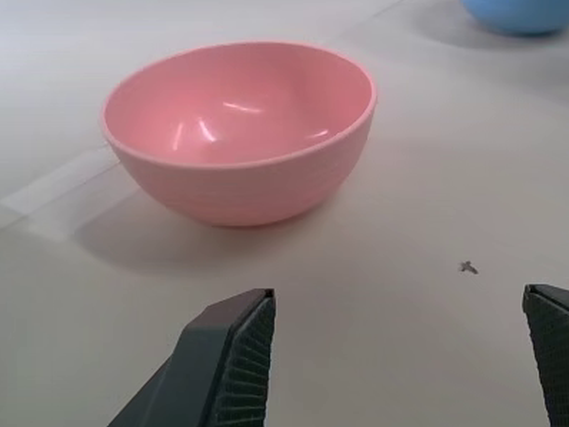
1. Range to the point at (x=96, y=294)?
10.9 inches.
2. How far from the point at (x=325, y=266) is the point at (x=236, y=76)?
5.8 inches.
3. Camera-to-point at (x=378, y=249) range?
10.9 inches.
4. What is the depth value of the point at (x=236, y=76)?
14.0 inches.
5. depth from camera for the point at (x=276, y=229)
11.7 inches.
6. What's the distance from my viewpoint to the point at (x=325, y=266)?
10.6 inches.
